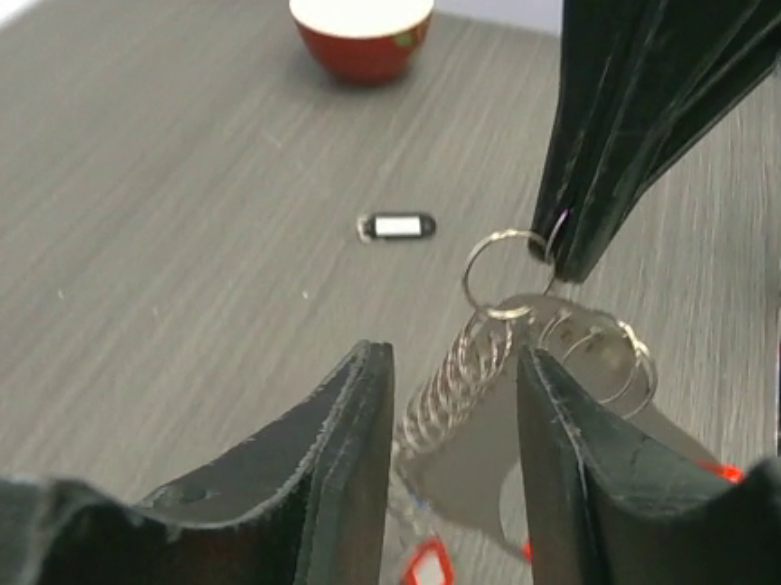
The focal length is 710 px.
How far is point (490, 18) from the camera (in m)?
0.719
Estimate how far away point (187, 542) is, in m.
0.044
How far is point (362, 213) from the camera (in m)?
0.497
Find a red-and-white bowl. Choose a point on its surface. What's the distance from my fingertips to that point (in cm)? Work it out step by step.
Where the fingertips would meet: at (453, 359), depth ≈ 14.9 cm
Red-and-white bowl: at (362, 17), depth ≈ 60.6 cm
Ahead = object depth − fingertip depth = 60.6 − 14.9 = 45.7 cm
Right of the fingertips ≈ -8.8 cm
Down from the fingertips ≈ -23.7 cm
Distance = √(ahead² + right² + down²) = √(45.7² + (-8.8)² + (-23.7)²) = 52.2 cm
